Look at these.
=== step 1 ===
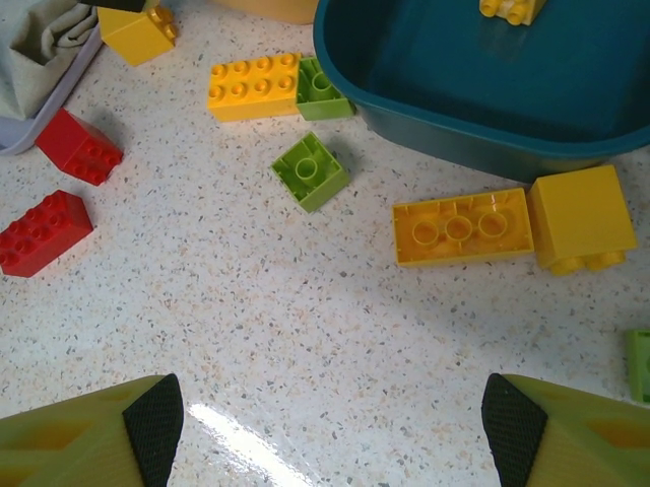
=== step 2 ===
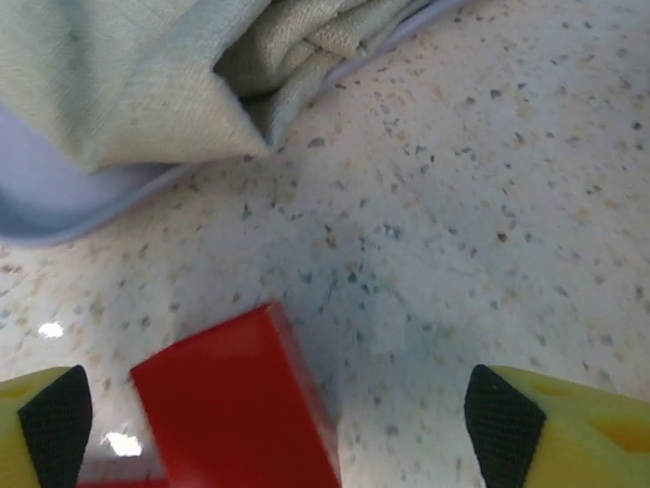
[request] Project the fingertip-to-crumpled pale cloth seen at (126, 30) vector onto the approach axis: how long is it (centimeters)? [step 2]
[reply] 5.3 centimetres.
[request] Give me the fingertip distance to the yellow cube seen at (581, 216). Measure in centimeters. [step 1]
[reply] 14.3 centimetres.
